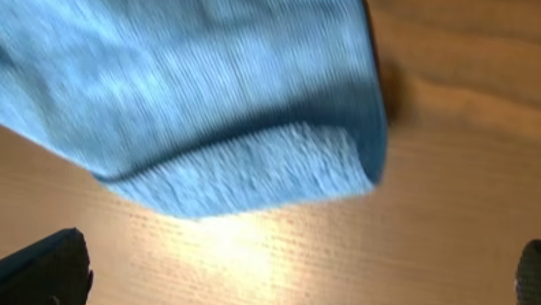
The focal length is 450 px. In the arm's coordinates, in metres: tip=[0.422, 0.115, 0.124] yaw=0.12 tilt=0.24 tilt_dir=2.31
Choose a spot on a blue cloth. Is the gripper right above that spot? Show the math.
Blue cloth: pixel (120, 0)
Where the gripper would land: (338, 116)
Offset right in the picture ≈ -0.111 m
Offset up in the picture ≈ 0.056 m
Picture right, in the arm's axes = (cos(yaw), sin(yaw)) = (cos(0.12), sin(0.12)) = (0.993, 0.120)
Picture up, in the arm's axes = (-sin(yaw), cos(yaw)) = (-0.120, 0.993)
Move = offset right × picture right + offset up × picture up = -0.111 × (0.993, 0.120) + 0.056 × (-0.120, 0.993) = (-0.117, 0.042) m
Goal = tip + move = (0.422, 0.115) + (-0.117, 0.042) = (0.305, 0.157) m
Distance to move = √((-0.117)² + 0.042²) = 0.124 m
Lined up (within 0.02 m)? 0.124 ≥ 0.02, so no
